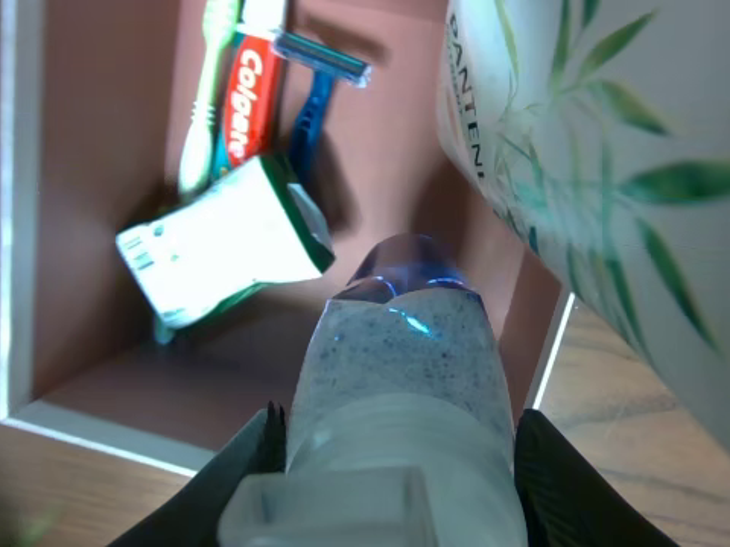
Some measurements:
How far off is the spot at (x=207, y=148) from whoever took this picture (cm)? 23.8
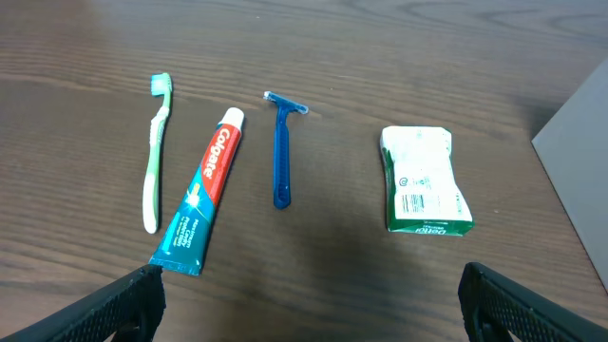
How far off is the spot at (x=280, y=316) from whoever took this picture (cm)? 19.1
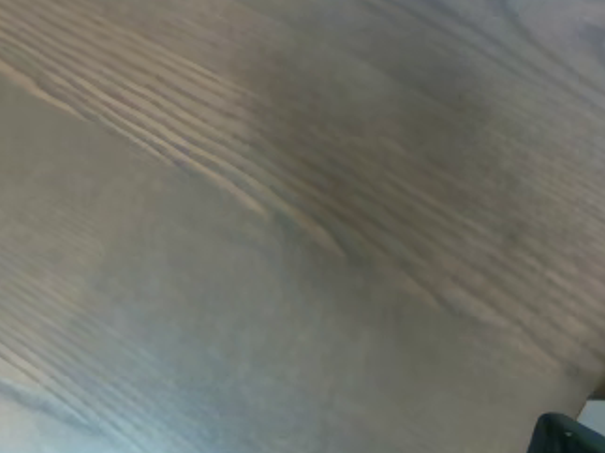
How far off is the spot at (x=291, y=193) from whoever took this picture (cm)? 43.9
